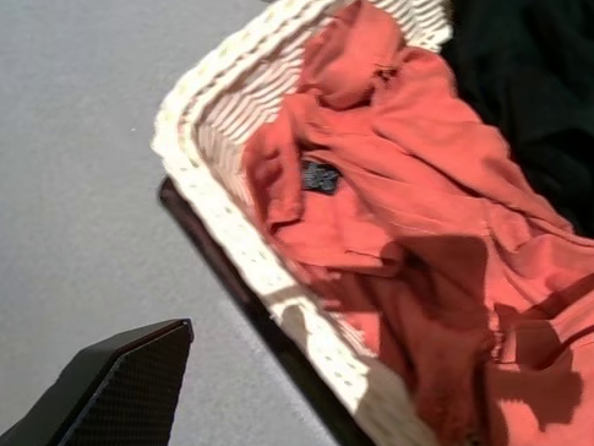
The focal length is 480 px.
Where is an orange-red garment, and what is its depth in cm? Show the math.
Location: (473, 291)
Edge pixels: (391, 366), (543, 199)
Apparent size = √((543 − 391)² + (366 − 199)²) = 226 px
Real size ≈ 10.5 cm
Depth = focal length × real size ÷ apparent size = 480 × 10.5 ÷ 226 = 22.3 cm
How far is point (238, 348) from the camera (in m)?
0.641
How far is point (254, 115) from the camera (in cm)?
25.7
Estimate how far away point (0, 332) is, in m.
0.712
